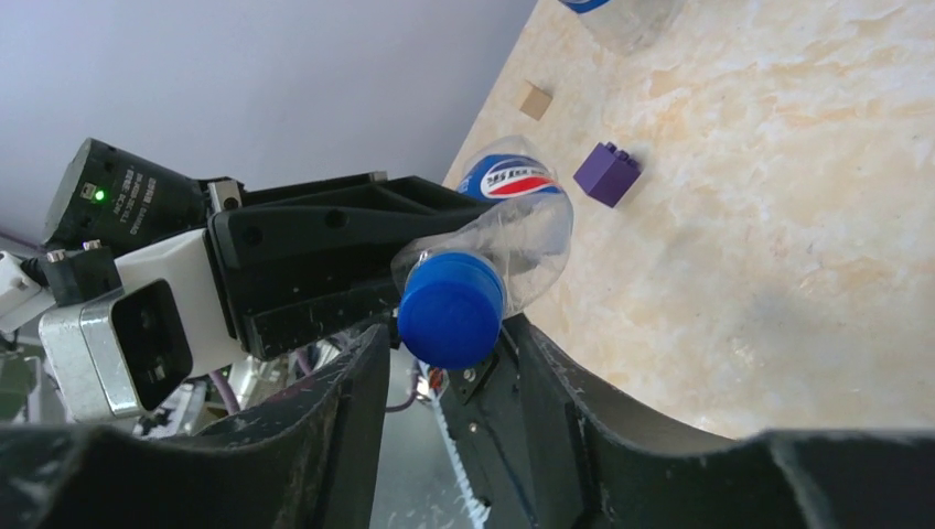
**Question:** If the rule is 'grab the purple brick at pixel (609, 173) unless it is farther from the camera than the bottle at pixel (472, 274)', should the purple brick at pixel (609, 173) be grabbed?
**Answer:** no

**Question:** Which direction should the purple brick at pixel (609, 173) be pushed, toward the camera or away from the camera, so it ends up the same distance from the lens as the bottle at pixel (472, 274)?
**Answer:** toward the camera

**Question:** Where should a highlight box go to cover the purple brick at pixel (609, 173), right or left?
**Answer:** right

